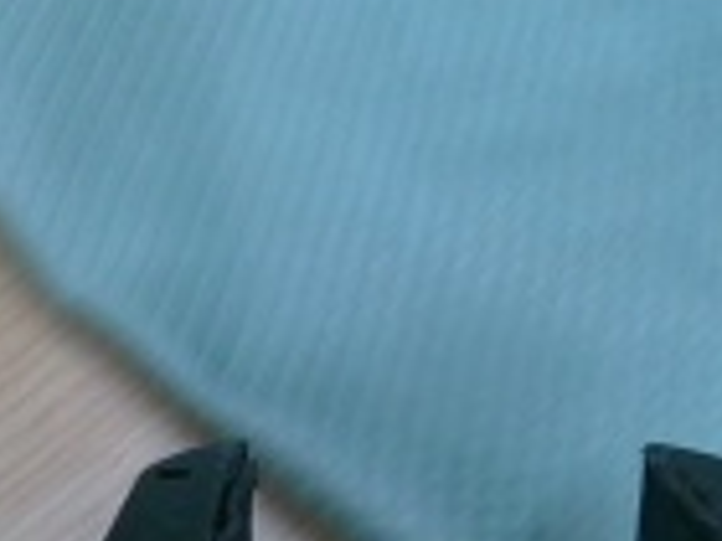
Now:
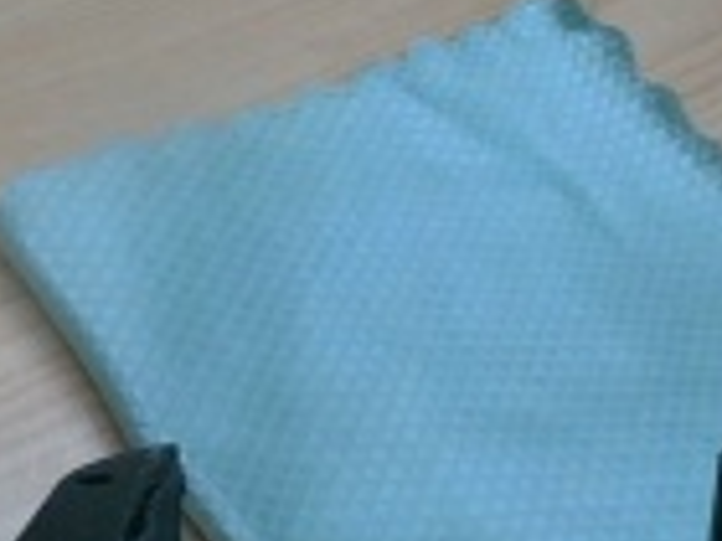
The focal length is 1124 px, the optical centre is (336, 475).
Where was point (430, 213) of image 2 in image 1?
out of view
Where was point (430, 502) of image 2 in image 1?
[403, 272]
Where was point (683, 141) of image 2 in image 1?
out of view
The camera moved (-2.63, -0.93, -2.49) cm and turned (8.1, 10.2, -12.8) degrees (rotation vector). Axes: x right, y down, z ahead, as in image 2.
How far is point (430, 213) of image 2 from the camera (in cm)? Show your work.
Same point in image 1: out of view, so can't triangulate
Depth by eye ≈ 19.2 cm
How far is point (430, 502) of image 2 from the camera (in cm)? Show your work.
Same point in image 1: (403, 272)
Lens distortion: small
Corrected for the turn = (403, 272) rotated by (-8.1, -10.2, 12.8) degrees = (229, 429)
Shift in x = 229 − 430 = -201 px
Pixels from centre = 229 − 336 = -107 px
Depth = (focal length × move right − pixels from centre × move ahead) ÷ shift = (1124 × (-2.63) − (-107) × (-2.49)) ÷ (-201) = (-2956.12 − 266.43) ÷ (-201) = -3222.55 ÷ (-201) = 16.0 cm
